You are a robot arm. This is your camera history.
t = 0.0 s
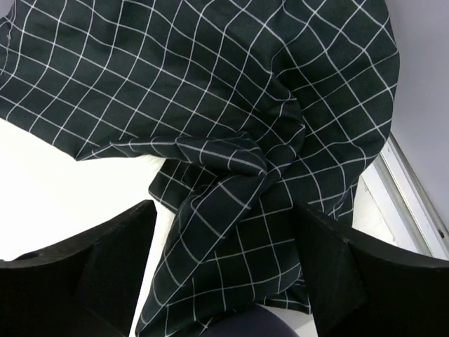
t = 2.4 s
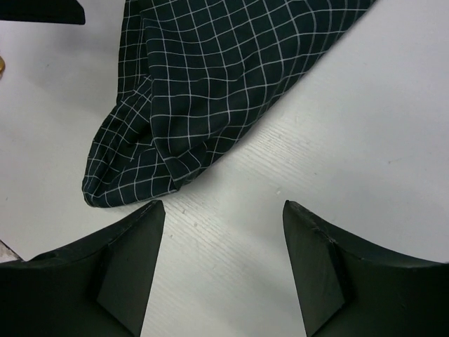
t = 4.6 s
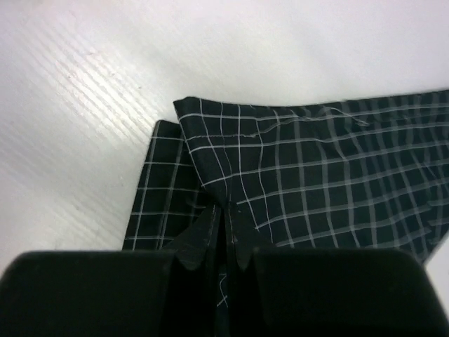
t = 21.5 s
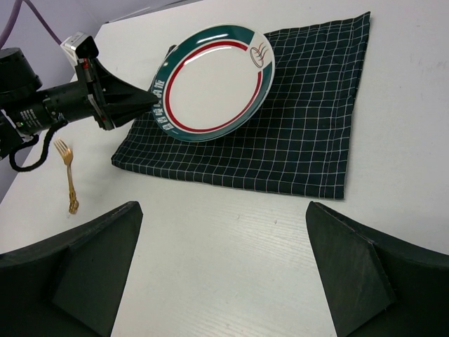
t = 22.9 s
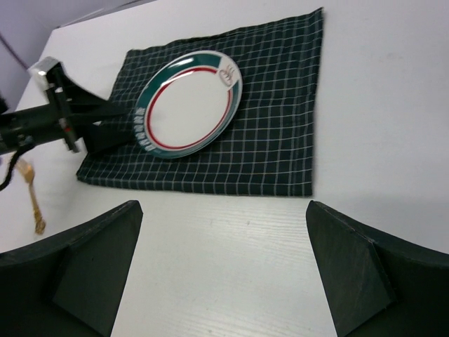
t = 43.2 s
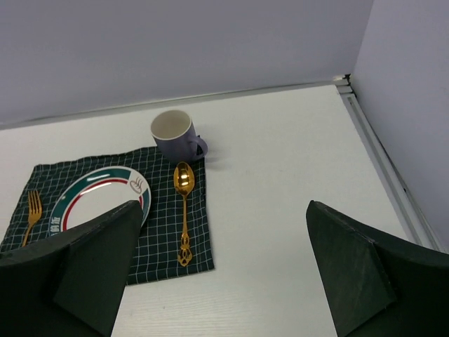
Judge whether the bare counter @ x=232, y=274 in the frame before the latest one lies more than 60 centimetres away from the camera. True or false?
False.

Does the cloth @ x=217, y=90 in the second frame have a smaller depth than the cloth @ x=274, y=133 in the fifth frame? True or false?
True.

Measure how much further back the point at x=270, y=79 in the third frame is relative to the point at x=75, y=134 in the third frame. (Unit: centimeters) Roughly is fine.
4 centimetres.

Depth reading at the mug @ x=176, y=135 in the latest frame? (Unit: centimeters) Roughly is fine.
53 centimetres.

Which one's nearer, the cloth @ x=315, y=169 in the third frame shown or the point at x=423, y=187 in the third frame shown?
The cloth @ x=315, y=169 in the third frame shown.

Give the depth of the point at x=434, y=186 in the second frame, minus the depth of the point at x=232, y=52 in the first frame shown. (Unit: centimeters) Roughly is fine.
7 centimetres.

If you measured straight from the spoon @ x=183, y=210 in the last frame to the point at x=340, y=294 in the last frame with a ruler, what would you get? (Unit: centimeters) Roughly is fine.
43 centimetres.

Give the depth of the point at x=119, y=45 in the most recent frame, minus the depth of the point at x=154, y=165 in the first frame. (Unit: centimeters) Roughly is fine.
41 centimetres.

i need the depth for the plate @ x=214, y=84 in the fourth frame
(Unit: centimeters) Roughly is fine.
41 centimetres.

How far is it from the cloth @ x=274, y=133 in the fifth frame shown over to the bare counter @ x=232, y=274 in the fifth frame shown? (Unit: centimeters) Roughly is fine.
19 centimetres.

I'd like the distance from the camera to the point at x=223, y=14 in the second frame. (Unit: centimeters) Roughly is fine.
26 centimetres.

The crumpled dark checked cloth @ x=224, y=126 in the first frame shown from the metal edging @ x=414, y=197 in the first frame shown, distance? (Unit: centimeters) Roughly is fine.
16 centimetres.

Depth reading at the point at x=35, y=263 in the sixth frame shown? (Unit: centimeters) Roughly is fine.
7 centimetres.

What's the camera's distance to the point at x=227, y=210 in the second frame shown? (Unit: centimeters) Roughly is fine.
26 centimetres.

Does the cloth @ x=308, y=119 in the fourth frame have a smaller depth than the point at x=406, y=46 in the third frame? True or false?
False.

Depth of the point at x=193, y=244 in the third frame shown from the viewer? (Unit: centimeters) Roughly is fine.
9 centimetres.

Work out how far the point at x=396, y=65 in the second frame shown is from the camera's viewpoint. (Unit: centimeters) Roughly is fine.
24 centimetres.

